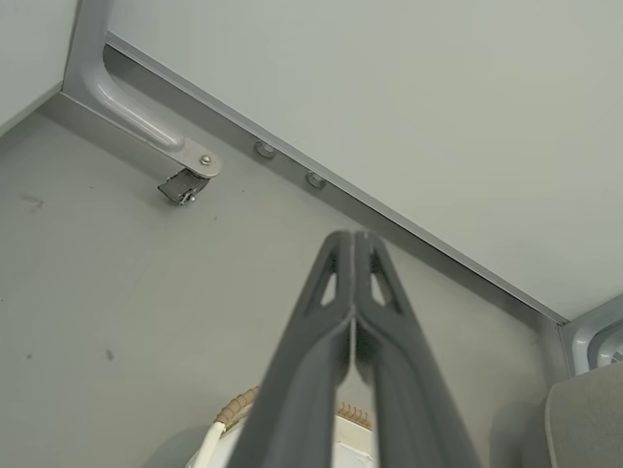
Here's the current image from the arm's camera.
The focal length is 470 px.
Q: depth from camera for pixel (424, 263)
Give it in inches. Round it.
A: 34 inches
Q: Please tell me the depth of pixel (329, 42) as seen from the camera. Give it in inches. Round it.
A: 23 inches
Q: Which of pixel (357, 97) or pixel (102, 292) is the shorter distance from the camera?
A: pixel (102, 292)
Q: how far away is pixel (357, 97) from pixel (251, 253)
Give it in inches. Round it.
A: 11 inches
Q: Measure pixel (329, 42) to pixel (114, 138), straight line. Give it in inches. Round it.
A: 13 inches
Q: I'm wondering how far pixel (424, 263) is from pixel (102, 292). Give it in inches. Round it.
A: 22 inches
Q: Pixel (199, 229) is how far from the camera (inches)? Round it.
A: 26 inches
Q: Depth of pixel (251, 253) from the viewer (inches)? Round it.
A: 27 inches
